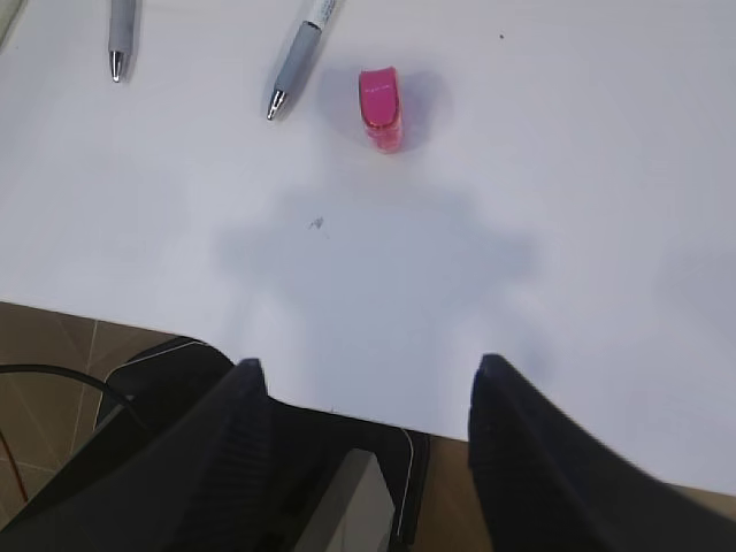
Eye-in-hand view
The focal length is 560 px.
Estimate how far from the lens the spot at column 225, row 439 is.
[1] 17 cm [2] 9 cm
2
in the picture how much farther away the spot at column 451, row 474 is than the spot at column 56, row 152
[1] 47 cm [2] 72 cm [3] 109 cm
2
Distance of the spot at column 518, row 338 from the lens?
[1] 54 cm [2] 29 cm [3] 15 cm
2
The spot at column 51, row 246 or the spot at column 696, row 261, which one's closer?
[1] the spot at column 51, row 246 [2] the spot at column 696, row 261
2
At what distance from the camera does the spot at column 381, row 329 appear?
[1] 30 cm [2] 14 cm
1
